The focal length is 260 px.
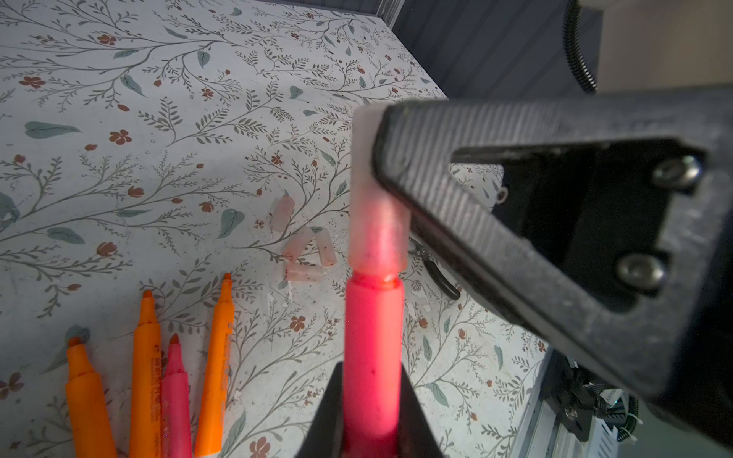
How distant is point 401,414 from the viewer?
6.9 centimetres

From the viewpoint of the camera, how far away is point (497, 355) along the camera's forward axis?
31.8 cm

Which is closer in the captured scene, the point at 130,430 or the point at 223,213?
the point at 130,430

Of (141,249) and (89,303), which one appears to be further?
(141,249)

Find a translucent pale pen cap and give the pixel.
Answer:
(376, 234)

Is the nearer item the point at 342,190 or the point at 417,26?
the point at 342,190

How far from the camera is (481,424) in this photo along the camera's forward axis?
268mm

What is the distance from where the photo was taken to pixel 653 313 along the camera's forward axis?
0.06m

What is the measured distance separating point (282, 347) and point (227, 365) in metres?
0.04

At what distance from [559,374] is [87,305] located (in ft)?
1.62

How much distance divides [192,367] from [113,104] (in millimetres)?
249

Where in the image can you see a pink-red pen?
[372,341]

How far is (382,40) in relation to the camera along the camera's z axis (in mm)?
586

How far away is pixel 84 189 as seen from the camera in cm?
21.0

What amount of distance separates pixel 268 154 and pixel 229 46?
18.0 cm

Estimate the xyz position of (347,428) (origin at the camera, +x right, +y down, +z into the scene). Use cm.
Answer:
(-0.5, 4.7, 6.4)

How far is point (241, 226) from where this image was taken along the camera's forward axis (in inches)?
9.93

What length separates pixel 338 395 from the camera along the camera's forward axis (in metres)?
0.08

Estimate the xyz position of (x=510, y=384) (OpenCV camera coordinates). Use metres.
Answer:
(0.172, 0.175, 0.307)
